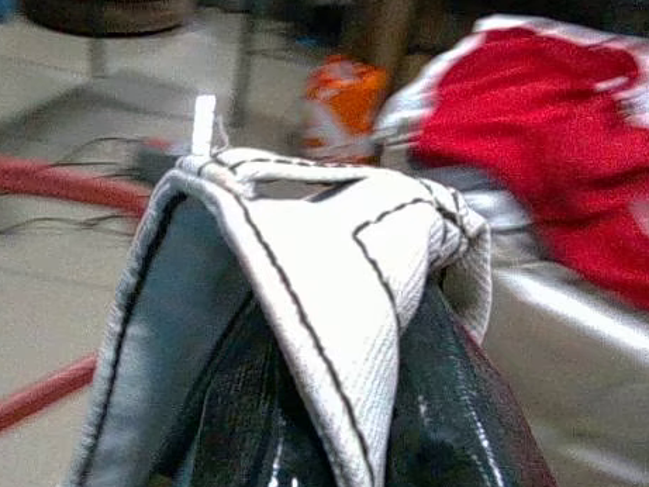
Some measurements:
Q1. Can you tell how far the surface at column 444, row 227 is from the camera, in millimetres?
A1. 90 millimetres.

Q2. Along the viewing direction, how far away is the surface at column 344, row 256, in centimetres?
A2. 6.6 centimetres.

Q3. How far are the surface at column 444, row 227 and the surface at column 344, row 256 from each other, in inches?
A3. 1.2 inches.

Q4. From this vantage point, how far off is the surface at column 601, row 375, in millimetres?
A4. 360 millimetres.

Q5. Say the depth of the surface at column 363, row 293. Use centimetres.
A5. 6.4 centimetres.

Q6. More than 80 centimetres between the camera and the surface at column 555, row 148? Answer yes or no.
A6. No.

